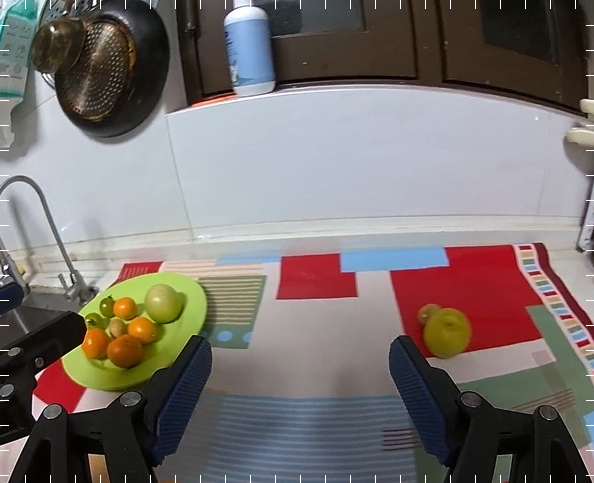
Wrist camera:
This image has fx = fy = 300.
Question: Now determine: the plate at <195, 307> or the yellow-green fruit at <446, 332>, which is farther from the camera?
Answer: The plate.

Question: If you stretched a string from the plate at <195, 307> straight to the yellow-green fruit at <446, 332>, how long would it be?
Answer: 0.292 m.

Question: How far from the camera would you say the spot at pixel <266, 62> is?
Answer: 0.353 m.

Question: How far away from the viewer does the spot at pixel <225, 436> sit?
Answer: 0.212 m.

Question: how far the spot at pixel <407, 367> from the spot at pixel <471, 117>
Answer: 0.391 m.

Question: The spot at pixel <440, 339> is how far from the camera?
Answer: 0.247 m.

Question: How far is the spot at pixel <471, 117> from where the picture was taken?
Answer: 0.340 m.

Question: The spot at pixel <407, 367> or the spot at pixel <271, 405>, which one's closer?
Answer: The spot at pixel <407, 367>.

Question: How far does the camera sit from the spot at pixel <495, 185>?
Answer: 0.383 m.

